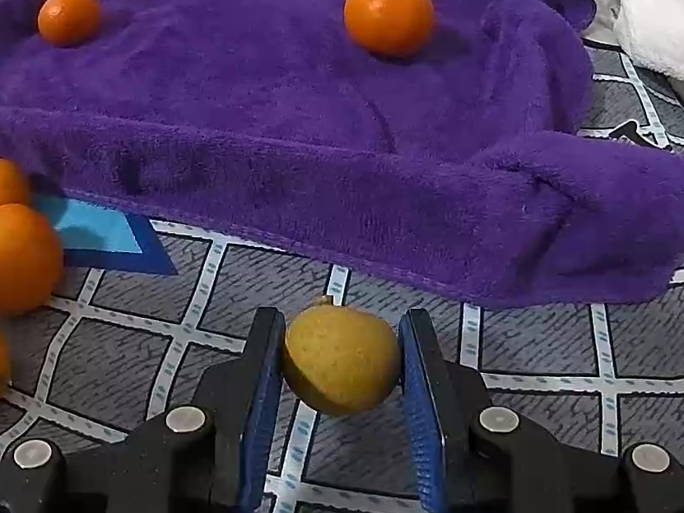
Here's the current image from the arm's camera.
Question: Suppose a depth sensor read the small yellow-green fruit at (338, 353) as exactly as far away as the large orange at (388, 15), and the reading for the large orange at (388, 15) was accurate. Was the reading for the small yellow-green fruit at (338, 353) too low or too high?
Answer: too high

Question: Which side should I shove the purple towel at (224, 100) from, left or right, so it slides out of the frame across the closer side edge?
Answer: right

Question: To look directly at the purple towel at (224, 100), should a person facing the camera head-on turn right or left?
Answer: right

